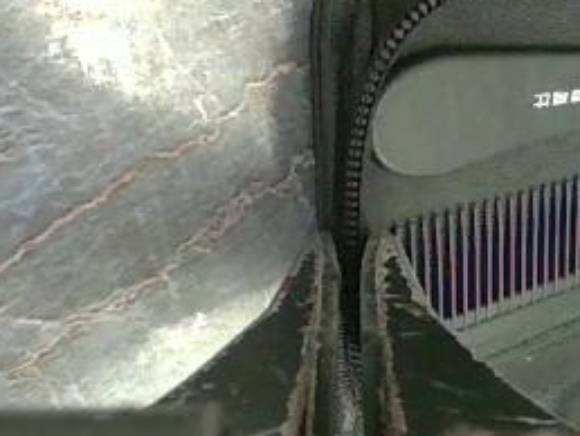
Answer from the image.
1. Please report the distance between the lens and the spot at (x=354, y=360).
~94 mm
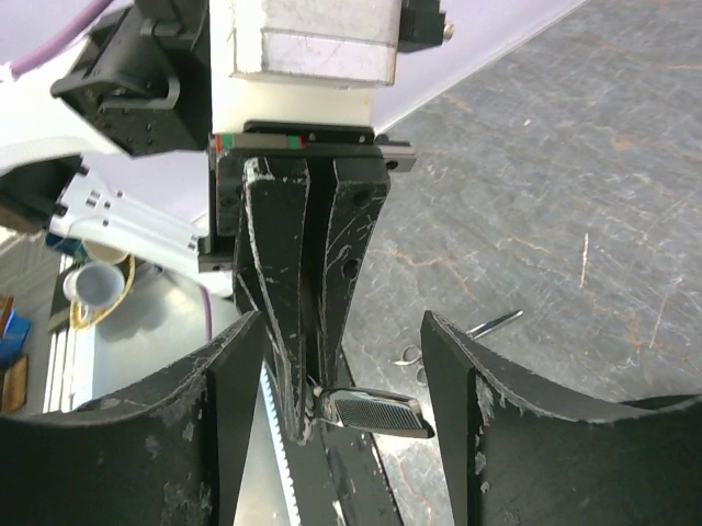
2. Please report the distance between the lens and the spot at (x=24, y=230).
~401 mm
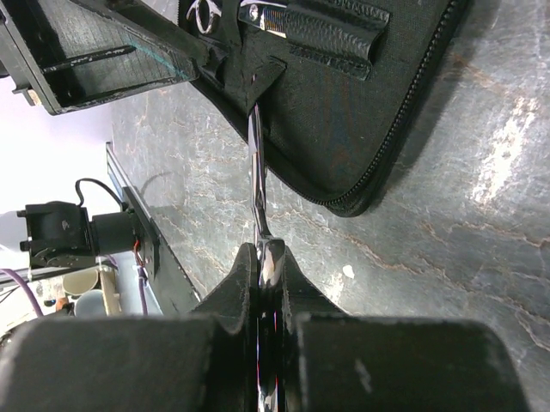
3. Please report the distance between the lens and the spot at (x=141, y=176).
~496 mm
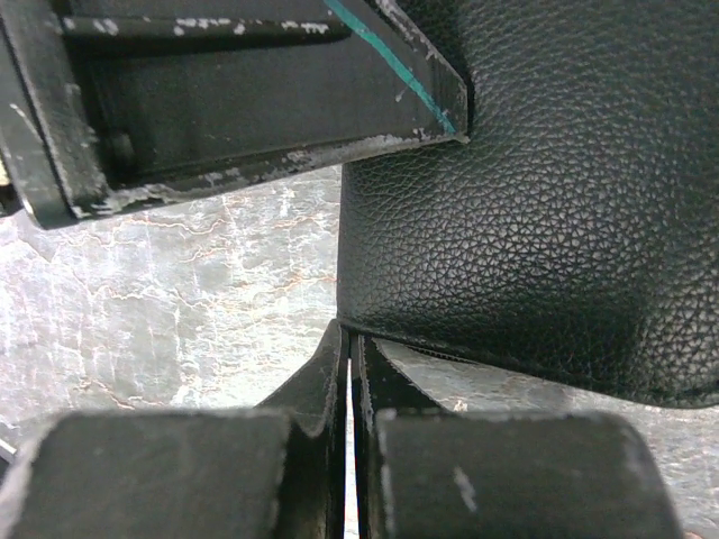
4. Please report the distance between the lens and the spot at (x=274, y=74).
~78 mm
